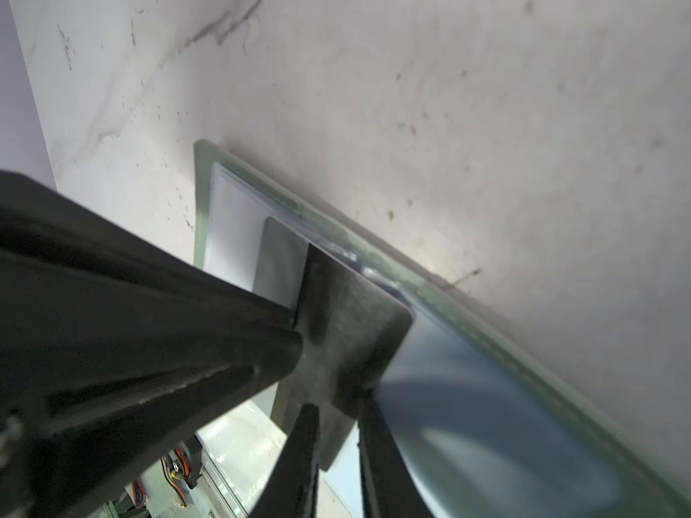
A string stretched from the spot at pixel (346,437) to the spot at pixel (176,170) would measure 0.139 meters.
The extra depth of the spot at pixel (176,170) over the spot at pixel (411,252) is 0.067 meters.
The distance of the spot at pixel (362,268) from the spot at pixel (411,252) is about 0.015 meters.
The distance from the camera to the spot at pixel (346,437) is 0.109 meters.
